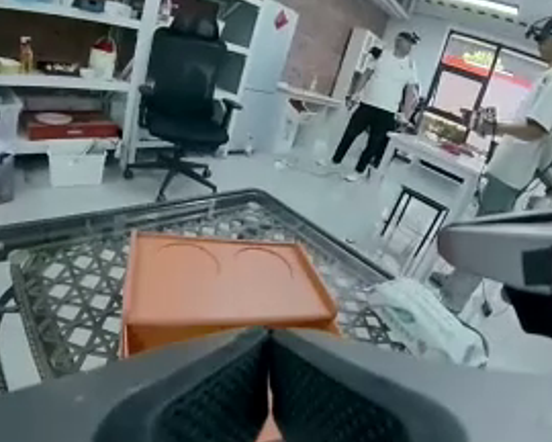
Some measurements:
estimated depth of point 285,142 (m) ... 3.44
line length point 260,287 to point 270,119 (m) ... 2.89
nearest to cam (the orange box at pixel 211,281|point 103,105) ... orange box at pixel 211,281
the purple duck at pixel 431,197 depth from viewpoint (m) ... purple duck not visible
